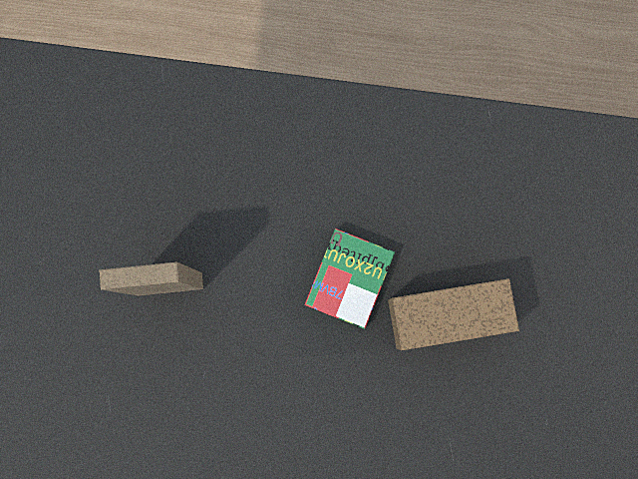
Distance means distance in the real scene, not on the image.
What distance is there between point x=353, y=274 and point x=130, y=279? Around 174mm
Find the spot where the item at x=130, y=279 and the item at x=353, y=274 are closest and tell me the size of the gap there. Around 81mm
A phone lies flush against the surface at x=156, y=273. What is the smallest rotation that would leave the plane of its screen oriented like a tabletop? Around 0°
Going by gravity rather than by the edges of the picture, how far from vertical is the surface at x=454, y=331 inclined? Around 90°
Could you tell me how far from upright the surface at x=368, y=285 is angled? Around 90°
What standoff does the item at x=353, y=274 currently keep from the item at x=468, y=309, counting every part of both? Around 9mm
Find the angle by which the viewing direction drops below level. Around 84°
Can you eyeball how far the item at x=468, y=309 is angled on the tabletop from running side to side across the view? Around 9°
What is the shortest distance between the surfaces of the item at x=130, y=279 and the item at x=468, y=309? Around 145mm
